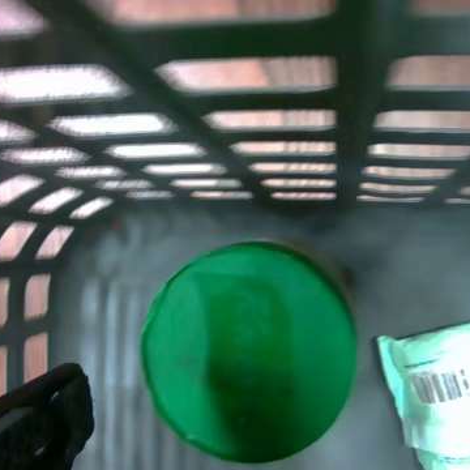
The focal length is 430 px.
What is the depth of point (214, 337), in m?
0.126
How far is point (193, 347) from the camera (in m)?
0.127
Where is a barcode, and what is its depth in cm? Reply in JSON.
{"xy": [440, 387], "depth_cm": 17.7}
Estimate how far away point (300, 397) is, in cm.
12.3
